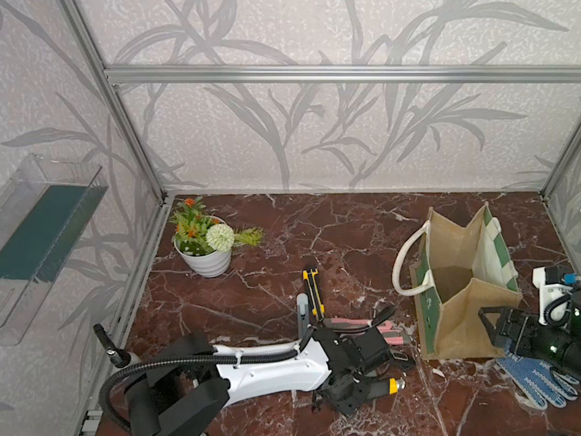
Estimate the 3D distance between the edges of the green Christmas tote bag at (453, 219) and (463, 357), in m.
0.301
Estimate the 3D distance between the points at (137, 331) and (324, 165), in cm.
65.4
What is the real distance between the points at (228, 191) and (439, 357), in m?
0.775
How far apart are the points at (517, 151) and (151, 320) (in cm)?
107.4
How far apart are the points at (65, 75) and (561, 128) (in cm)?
120.7
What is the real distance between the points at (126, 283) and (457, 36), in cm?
102.5
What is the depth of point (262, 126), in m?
1.097
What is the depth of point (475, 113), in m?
1.071
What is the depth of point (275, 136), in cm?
112.4
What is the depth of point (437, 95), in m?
1.035
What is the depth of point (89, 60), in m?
0.910
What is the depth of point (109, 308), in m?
1.022
